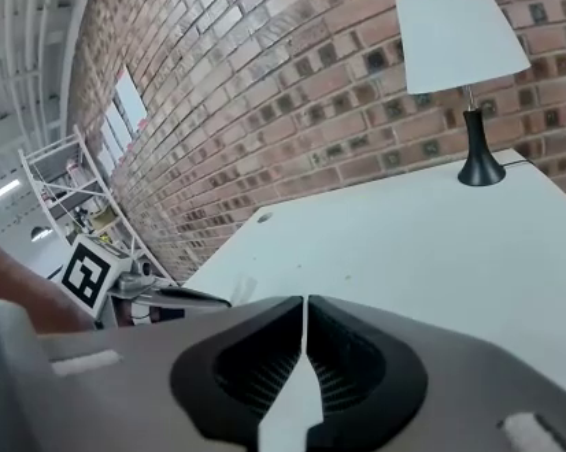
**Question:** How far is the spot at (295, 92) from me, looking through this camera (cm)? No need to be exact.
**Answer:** 48 cm

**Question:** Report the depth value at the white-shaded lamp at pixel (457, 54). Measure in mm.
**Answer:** 158 mm

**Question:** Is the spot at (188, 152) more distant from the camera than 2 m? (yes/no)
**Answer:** no

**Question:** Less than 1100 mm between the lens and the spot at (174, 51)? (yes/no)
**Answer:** yes

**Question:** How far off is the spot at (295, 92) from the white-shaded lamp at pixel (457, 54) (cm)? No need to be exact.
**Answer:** 40 cm

